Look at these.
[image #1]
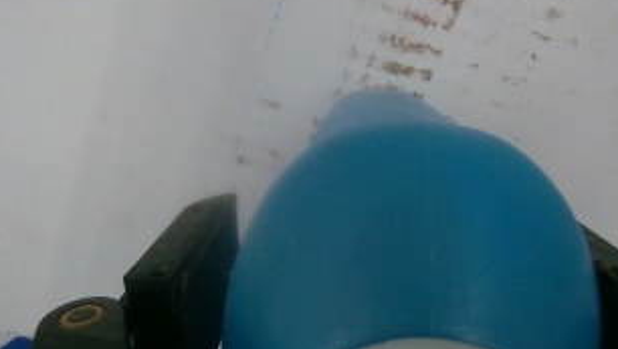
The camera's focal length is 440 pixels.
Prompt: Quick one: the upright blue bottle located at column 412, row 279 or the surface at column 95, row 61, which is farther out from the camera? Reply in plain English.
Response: The surface at column 95, row 61, by depth.

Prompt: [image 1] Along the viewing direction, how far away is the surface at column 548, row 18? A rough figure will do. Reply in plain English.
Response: It's 8in away.

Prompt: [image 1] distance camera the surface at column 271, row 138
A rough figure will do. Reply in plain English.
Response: Approximately 9in.

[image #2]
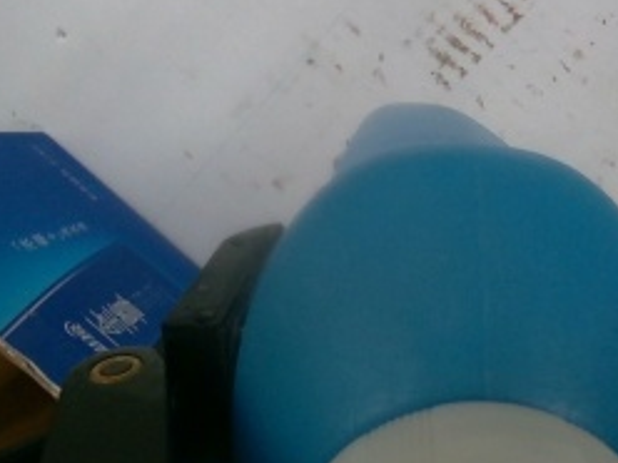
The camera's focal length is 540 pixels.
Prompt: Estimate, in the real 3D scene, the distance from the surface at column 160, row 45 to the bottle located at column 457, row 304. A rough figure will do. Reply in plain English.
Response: Looks like 12in.

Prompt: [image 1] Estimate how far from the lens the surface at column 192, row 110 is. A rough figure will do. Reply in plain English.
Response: Estimated at 9in.

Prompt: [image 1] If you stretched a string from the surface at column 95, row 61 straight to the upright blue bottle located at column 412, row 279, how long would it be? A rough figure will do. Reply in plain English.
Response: It's about 9in.

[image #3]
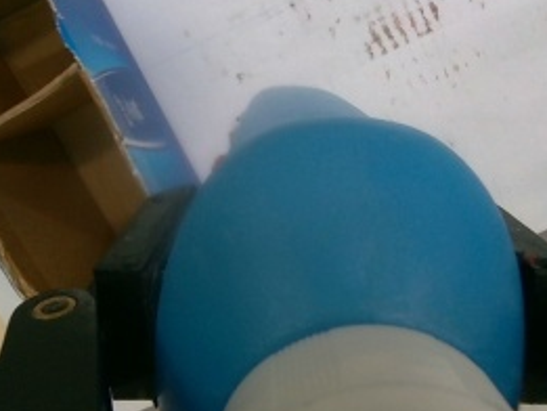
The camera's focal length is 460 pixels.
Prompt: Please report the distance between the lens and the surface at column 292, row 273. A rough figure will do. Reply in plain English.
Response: Around 3in.

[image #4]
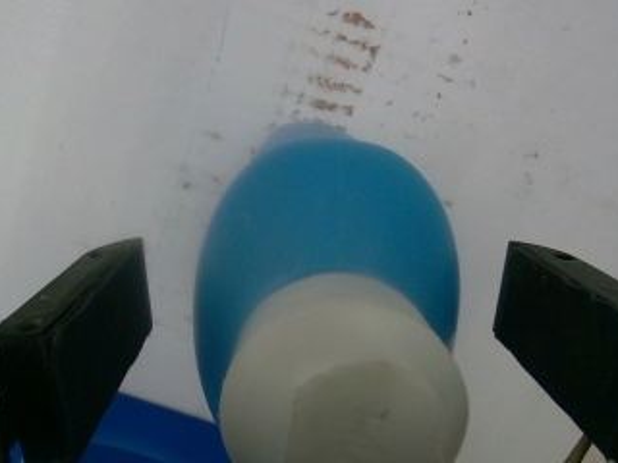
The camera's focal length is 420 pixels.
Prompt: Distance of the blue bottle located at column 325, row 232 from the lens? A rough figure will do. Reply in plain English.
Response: 3in from the camera.

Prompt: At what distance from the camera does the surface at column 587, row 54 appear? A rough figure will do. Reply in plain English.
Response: About 9in.

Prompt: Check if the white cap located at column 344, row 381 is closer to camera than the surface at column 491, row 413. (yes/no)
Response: yes

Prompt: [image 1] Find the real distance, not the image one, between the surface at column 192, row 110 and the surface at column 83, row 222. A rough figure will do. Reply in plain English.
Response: Close to 3in.

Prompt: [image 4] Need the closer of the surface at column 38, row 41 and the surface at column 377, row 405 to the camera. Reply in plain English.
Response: That's the surface at column 377, row 405.

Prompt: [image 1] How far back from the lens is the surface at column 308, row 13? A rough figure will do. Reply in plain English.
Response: Looks like 8in.

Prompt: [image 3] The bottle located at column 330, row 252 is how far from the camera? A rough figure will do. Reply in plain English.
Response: It's 3in away.

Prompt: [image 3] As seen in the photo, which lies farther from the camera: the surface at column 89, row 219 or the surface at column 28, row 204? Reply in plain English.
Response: Looks like the surface at column 89, row 219.

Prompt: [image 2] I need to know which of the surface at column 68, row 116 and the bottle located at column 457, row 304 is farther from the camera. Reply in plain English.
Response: My answer is the surface at column 68, row 116.

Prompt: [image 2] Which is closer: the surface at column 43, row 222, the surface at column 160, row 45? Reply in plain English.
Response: Looks like the surface at column 43, row 222.

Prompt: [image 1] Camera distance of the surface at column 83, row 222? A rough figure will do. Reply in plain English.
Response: 9in or so.

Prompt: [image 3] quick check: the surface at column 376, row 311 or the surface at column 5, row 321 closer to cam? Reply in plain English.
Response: The surface at column 376, row 311 is closest.

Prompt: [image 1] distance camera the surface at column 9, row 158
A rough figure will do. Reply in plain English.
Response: I'd estimate 9in.

